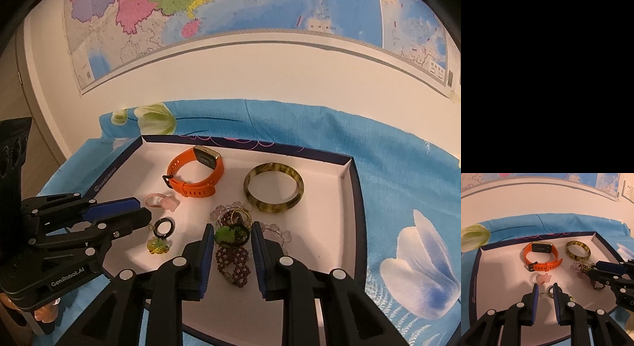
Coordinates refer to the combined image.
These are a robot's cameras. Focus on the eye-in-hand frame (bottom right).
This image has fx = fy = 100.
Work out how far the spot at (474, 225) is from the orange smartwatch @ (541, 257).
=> 8.3 inches.
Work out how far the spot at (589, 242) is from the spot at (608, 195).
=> 9.3 inches.
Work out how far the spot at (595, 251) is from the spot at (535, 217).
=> 7.3 inches.
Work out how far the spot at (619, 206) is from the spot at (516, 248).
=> 19.0 inches.
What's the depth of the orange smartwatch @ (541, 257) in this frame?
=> 7.7 inches.
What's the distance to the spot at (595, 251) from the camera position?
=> 9.1 inches.
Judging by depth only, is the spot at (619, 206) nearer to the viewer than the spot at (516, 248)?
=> No.
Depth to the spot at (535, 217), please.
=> 9.8 inches.
